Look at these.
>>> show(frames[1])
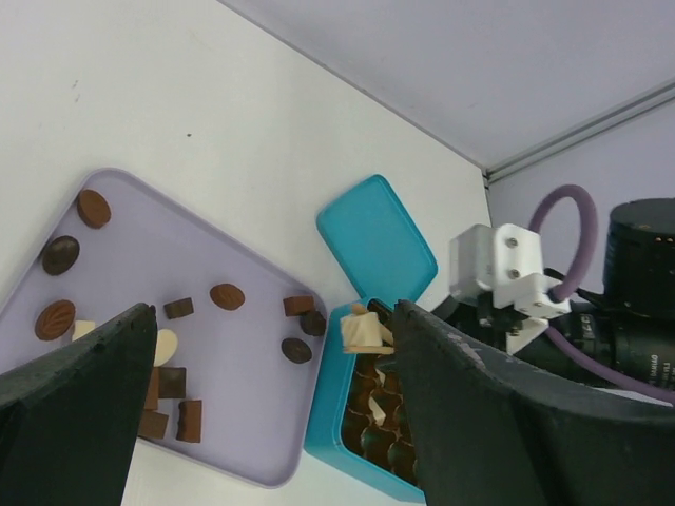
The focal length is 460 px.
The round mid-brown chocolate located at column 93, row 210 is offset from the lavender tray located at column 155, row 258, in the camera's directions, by 4.6 cm to the left, 4.4 cm up and 3.6 cm back.
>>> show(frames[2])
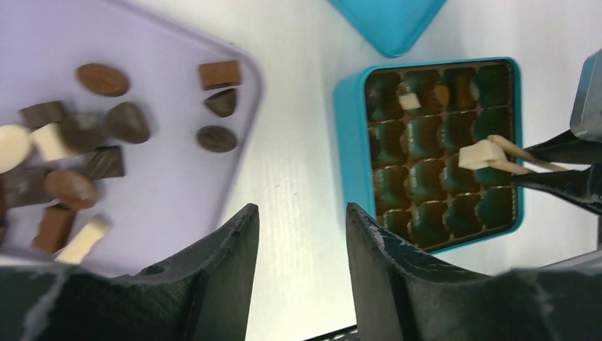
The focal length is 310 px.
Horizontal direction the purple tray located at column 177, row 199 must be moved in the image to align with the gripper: right.
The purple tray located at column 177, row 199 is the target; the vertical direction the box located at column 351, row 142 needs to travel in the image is down.
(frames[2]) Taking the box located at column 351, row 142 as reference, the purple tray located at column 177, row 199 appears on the left side in the photo.
